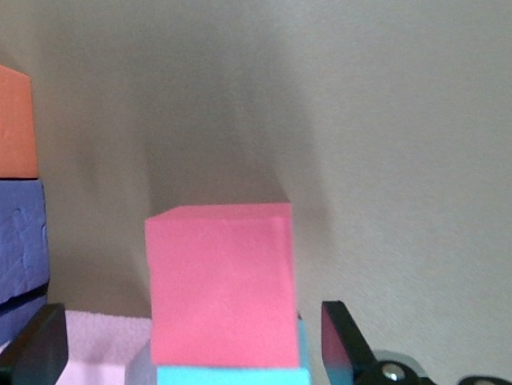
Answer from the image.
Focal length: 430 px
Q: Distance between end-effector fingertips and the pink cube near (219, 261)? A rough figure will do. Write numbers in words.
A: Two centimetres.
